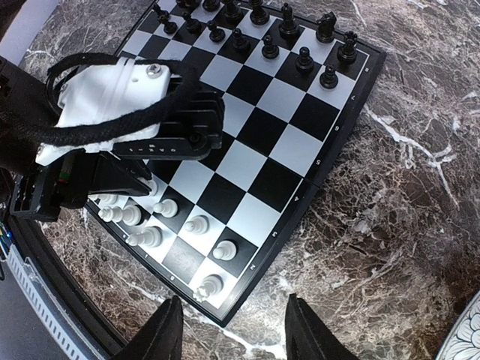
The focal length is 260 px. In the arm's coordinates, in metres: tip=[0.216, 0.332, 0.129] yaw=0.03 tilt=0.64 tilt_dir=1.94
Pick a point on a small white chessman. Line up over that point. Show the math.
Small white chessman: at (211, 286)
Where the gripper would land: (266, 266)
Gap right in the image ≈ -0.043 m
Gap up in the image ≈ -0.017 m
Image right, in the arm's axes = (cos(yaw), sin(yaw)) = (cos(0.03), sin(0.03)) = (1.000, 0.030)
Image up, in the arm's axes = (-sin(yaw), cos(yaw)) = (-0.030, 1.000)
Move = gap right × image right + gap up × image up = -0.043 × (1.000, 0.030) + (-0.017) × (-0.030, 1.000) = (-0.042, -0.018) m
New position = tip + move = (0.216, 0.332) + (-0.042, -0.018) = (0.174, 0.314) m
Distance to move = √((-0.042)² + (-0.018)²) = 0.046 m
Lined up before moving (within 0.02 m)? 0.046 ≥ 0.02, so no
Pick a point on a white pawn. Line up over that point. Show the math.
White pawn: at (167, 208)
Where the gripper would land: (266, 266)
Gap right in the image ≈ -0.081 m
Gap up in the image ≈ 0.046 m
Image right, in the arm's axes = (cos(yaw), sin(yaw)) = (cos(0.03), sin(0.03)) = (1.000, 0.030)
Image up, in the arm's axes = (-sin(yaw), cos(yaw)) = (-0.030, 1.000)
Move = gap right × image right + gap up × image up = -0.081 × (1.000, 0.030) + 0.046 × (-0.030, 1.000) = (-0.082, 0.044) m
New position = tip + move = (0.216, 0.332) + (-0.082, 0.044) = (0.134, 0.376) m
Distance to move = √((-0.082)² + 0.044²) = 0.093 m
Lined up before moving (within 0.02 m)? 0.093 ≥ 0.02, so no
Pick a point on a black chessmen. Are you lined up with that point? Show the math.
Black chessmen: at (325, 29)
Where the gripper would land: (266, 266)
Gap right in the image ≈ 0.063 m
Gap up in the image ≈ 0.192 m
Image right, in the arm's axes = (cos(yaw), sin(yaw)) = (cos(0.03), sin(0.03)) = (1.000, 0.030)
Image up, in the arm's axes = (-sin(yaw), cos(yaw)) = (-0.030, 1.000)
Move = gap right × image right + gap up × image up = 0.063 × (1.000, 0.030) + 0.192 × (-0.030, 1.000) = (0.057, 0.194) m
New position = tip + move = (0.216, 0.332) + (0.057, 0.194) = (0.273, 0.526) m
Distance to move = √(0.057² + 0.194²) = 0.202 m
Lined up (within 0.02 m)? 0.202 ≥ 0.02, so no
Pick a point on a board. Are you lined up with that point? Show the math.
Board: at (287, 125)
Where the gripper would land: (266, 266)
Gap right in the image ≈ 0.020 m
Gap up in the image ≈ 0.110 m
Image right, in the arm's axes = (cos(yaw), sin(yaw)) = (cos(0.03), sin(0.03)) = (1.000, 0.030)
Image up, in the arm's axes = (-sin(yaw), cos(yaw)) = (-0.030, 1.000)
Move = gap right × image right + gap up × image up = 0.020 × (1.000, 0.030) + 0.110 × (-0.030, 1.000) = (0.017, 0.111) m
New position = tip + move = (0.216, 0.332) + (0.017, 0.111) = (0.233, 0.443) m
Distance to move = √(0.017² + 0.111²) = 0.112 m
Lined up (within 0.02 m)? 0.112 ≥ 0.02, so no
